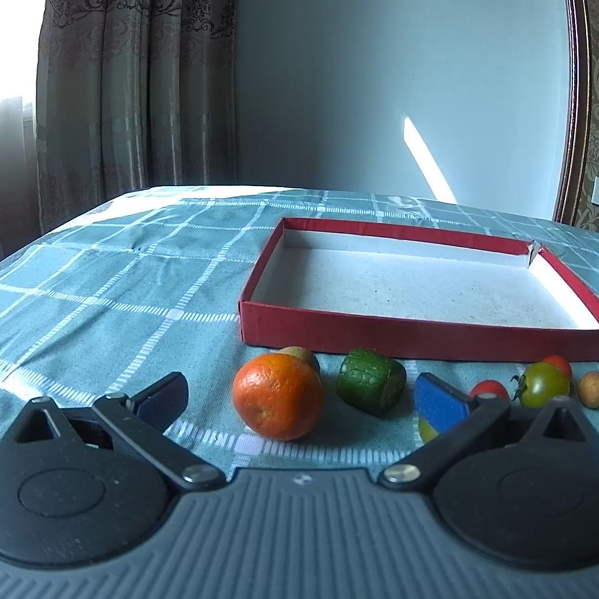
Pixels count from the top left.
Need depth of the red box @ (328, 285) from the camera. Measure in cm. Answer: 30.3cm
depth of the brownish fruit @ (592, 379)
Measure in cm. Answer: 16.7cm
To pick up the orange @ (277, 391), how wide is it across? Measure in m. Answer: 0.043m
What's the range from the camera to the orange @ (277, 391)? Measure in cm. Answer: 14.7cm
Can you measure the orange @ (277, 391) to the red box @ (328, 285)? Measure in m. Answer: 0.167m
